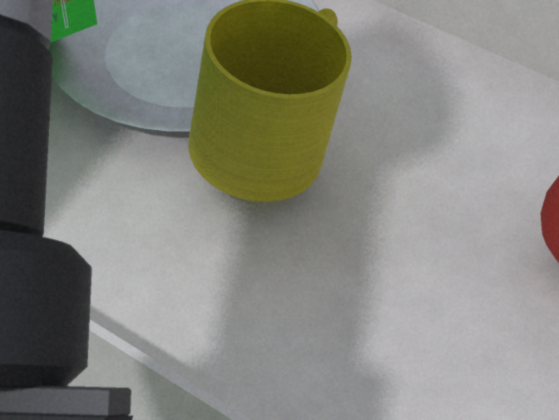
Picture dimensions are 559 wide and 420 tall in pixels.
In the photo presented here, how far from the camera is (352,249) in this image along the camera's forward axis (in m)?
0.72

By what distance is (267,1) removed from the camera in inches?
27.64

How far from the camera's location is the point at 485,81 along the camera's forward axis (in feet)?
2.71

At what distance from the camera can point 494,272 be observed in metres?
0.71

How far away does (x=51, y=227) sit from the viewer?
2.383 ft

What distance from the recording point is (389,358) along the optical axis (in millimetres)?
668

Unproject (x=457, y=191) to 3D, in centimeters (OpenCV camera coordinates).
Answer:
(11.5, -1.2, 75.6)

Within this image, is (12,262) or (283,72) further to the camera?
(283,72)

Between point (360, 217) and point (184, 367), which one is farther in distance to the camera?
point (360, 217)

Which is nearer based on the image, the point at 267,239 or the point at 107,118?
the point at 267,239

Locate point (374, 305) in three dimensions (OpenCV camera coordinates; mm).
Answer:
(57, 57, 693)

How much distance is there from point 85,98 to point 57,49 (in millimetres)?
57

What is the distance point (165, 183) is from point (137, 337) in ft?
0.40

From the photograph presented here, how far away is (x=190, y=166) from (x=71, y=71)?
11.3cm

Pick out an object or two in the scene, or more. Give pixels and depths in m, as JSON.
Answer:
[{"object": "mug", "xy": [258, 123], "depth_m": 0.665}]

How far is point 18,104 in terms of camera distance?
9.82 inches

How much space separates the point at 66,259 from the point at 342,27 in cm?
64.3

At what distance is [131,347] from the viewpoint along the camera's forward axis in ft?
1.91
